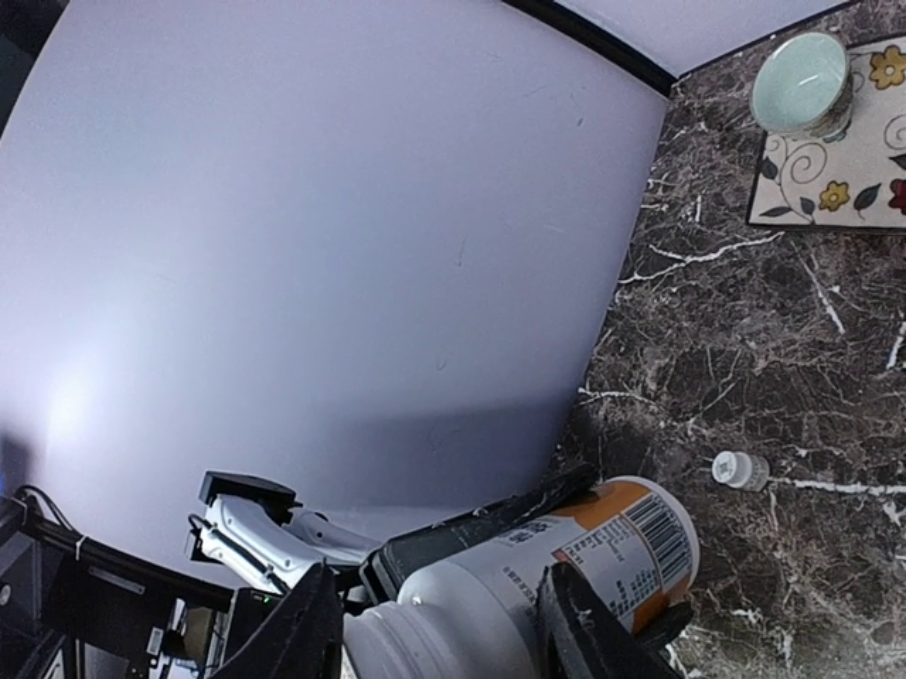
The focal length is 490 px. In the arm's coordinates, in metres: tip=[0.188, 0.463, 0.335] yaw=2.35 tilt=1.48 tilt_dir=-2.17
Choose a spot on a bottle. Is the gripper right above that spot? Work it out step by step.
Bottle: at (460, 618)
Spot straight below the gripper: (520, 598)
Offset right in the image ≈ -0.008 m
Offset up in the image ≈ -0.003 m
Image right, in the arm's axes = (cos(yaw), sin(yaw)) = (cos(2.35), sin(2.35)) = (-0.703, 0.711)
Image up, in the arm's axes = (-sin(yaw), cos(yaw)) = (-0.711, -0.703)
Move = offset right × image right + offset up × image up = -0.008 × (-0.703, 0.711) + (-0.003) × (-0.711, -0.703) = (0.008, -0.004) m
Goal = tip + move = (0.188, 0.463) + (0.008, -0.004) = (0.196, 0.459) m
Length of the move = √(0.008² + (-0.004)²) = 0.009 m
Lined up (within 0.02 m)? 0.009 < 0.02, so yes
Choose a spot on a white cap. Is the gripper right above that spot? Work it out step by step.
White cap: at (731, 467)
Spot straight below the gripper: (520, 598)
Offset right in the image ≈ -0.062 m, after correcting for the viewing angle (in raw pixels, the point is right of the landing spot)
Offset up in the image ≈ 0.151 m
Image right, in the arm's axes = (cos(yaw), sin(yaw)) = (cos(2.35), sin(2.35)) = (-0.703, 0.711)
Image up, in the arm's axes = (-sin(yaw), cos(yaw)) = (-0.711, -0.703)
Move = offset right × image right + offset up × image up = -0.062 × (-0.703, 0.711) + 0.151 × (-0.711, -0.703) = (-0.064, -0.150) m
Goal = tip + move = (0.188, 0.463) + (-0.064, -0.150) = (0.124, 0.313) m
Length of the move = √((-0.064)² + (-0.150)²) = 0.163 m
Lined up (within 0.02 m)? 0.163 ≥ 0.02, so no
